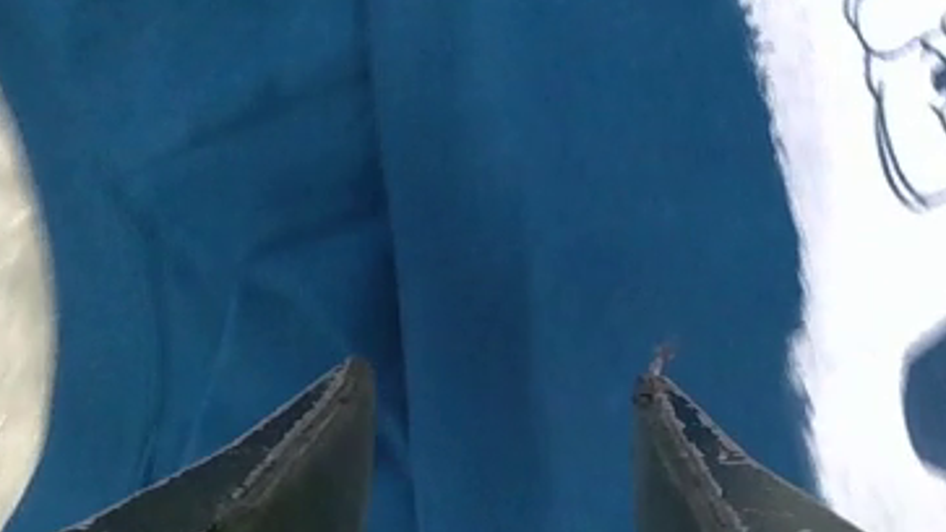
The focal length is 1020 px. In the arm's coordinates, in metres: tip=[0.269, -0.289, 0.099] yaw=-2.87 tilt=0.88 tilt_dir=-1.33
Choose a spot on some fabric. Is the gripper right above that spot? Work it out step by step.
Fabric: pixel (681, 27)
Spot straight below the gripper: (502, 363)
Error right in the image ≈ 0.037 m
Error up in the image ≈ 0.069 m
Image right, in the arm's axes = (cos(yaw), sin(yaw)) = (cos(-2.87), sin(-2.87)) = (-0.963, -0.268)
Image up, in the arm's axes = (-sin(yaw), cos(yaw)) = (0.268, -0.963)
Move = error right × image right + error up × image up = 0.037 × (-0.963, -0.268) + 0.069 × (0.268, -0.963) = (-0.017, -0.076) m
Target = tip + move = (0.269, -0.289) + (-0.017, -0.076) = (0.252, -0.365) m
Length of the move = √((-0.017)² + (-0.076)²) = 0.078 m
Lined up (within 0.02 m)? 0.078 ≥ 0.02, so no
